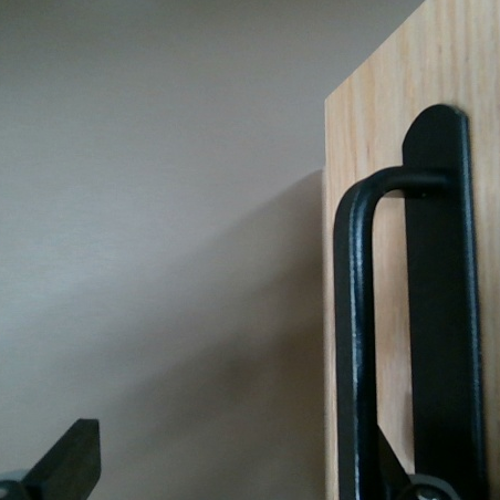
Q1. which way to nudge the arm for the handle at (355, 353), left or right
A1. right

